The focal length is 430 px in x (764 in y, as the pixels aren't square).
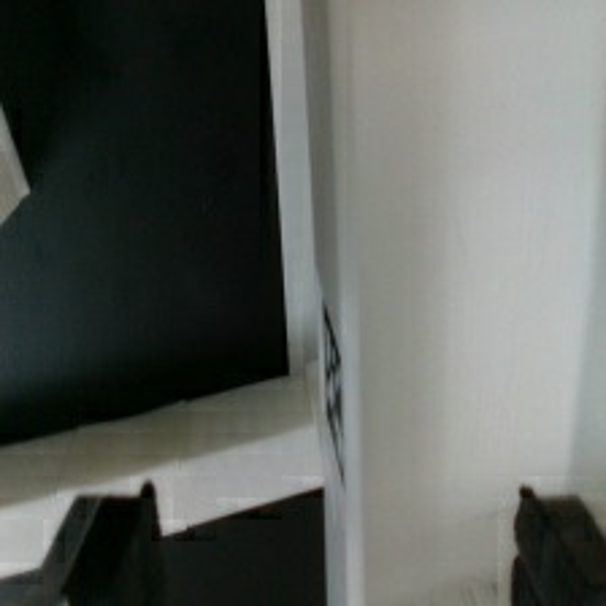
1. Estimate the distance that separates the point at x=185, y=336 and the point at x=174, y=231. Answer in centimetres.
3.0 cm
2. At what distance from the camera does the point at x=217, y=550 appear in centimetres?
23.6 cm
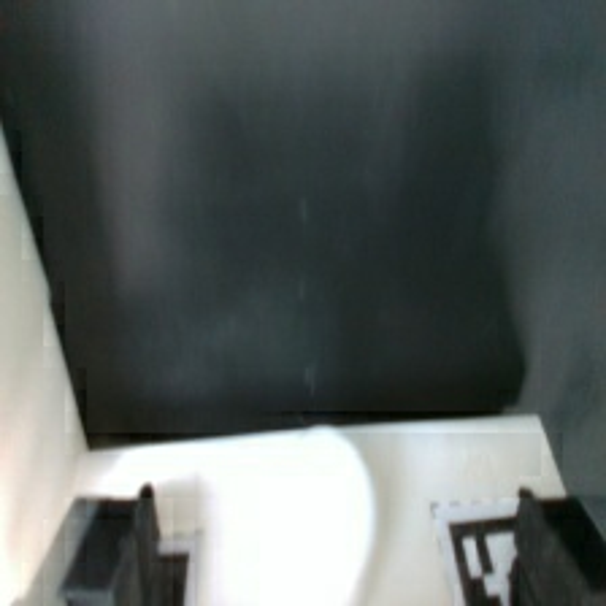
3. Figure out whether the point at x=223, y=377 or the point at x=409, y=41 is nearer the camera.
The point at x=409, y=41
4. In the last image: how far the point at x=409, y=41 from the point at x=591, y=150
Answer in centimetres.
4.0 cm
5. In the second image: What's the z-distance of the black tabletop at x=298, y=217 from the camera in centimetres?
8.5 cm
